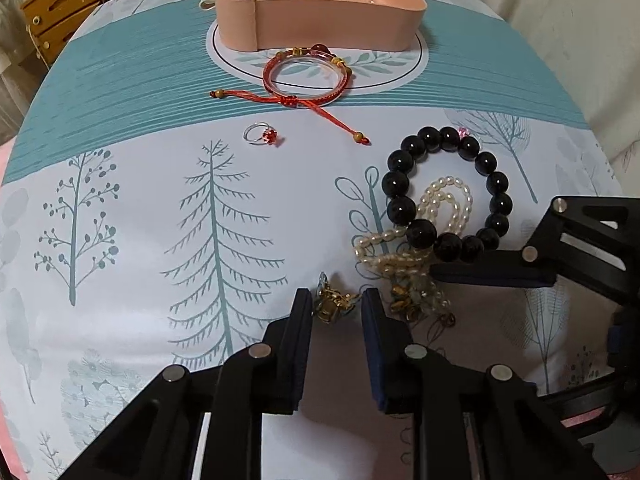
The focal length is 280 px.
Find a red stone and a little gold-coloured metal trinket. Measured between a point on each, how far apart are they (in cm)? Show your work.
Red stone: pixel (267, 135), depth ≈ 14.8 cm
Little gold-coloured metal trinket: pixel (334, 304), depth ≈ 12.9 cm
Offset across the image ≈ 9.4 cm
Depth offset = 14.8 - 12.9 = 1.9 cm
Distance = sqrt(offset across the image^2 + depth offset^2) = sqrt(9.4^2 + 1.9^2) = 9.6 cm
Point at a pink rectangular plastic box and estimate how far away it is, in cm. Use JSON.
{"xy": [329, 23], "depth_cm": 17.5}
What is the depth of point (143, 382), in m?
0.102
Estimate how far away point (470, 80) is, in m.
0.211
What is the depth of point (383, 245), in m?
0.143
